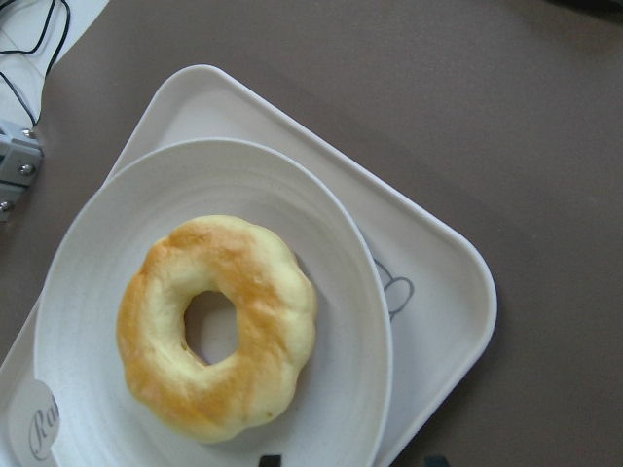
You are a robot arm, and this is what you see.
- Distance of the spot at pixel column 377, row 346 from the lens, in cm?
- Close to 18.7 cm.
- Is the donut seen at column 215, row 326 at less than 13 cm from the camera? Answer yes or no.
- No
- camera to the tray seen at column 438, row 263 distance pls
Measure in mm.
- Close to 185 mm.
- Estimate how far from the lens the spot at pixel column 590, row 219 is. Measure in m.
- Approximately 0.168 m.
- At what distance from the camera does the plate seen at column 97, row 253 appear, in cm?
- It's about 26.2 cm away.
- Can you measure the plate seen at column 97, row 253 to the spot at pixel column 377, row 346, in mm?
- About 173 mm, straight-line.
